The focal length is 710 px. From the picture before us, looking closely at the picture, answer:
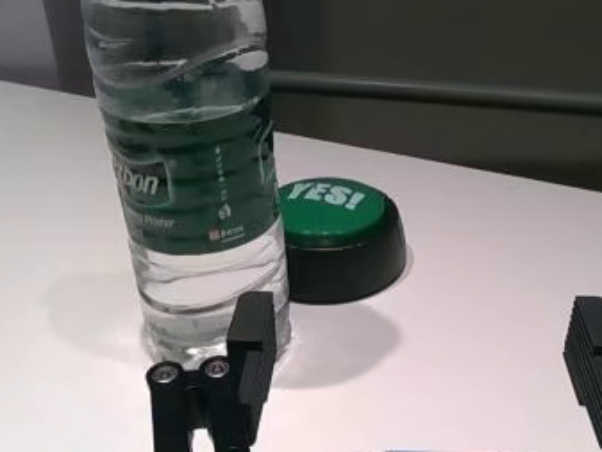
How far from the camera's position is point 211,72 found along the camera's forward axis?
0.790ft

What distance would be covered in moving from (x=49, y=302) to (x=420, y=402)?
0.654ft

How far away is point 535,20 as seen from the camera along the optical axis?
2.727ft

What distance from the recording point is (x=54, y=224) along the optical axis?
44.6 centimetres

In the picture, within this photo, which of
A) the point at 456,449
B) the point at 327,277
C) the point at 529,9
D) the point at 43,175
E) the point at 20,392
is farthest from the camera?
the point at 529,9

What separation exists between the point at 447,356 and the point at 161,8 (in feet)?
0.62

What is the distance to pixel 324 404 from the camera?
11.59 inches

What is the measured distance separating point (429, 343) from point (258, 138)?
0.424 ft

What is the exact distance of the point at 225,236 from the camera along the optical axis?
0.893 feet

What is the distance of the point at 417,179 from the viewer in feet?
1.55

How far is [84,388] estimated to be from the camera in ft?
1.03

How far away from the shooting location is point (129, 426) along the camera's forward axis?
29.3cm

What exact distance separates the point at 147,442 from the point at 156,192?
0.332 ft

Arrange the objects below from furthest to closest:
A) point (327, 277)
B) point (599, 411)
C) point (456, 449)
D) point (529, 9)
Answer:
point (529, 9), point (327, 277), point (456, 449), point (599, 411)

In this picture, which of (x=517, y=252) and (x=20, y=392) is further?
(x=517, y=252)

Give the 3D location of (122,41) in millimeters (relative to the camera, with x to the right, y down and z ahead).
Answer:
(-57, -60, 235)

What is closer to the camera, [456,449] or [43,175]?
[456,449]

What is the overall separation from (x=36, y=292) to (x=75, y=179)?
136 mm

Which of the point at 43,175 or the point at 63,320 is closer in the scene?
the point at 63,320

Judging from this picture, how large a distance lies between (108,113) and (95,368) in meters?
0.13

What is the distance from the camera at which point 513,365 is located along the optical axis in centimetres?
30.5

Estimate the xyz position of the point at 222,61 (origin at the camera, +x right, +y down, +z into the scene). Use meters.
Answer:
(-0.026, -0.055, 0.241)

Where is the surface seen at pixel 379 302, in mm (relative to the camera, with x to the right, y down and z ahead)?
(40, 39, 353)
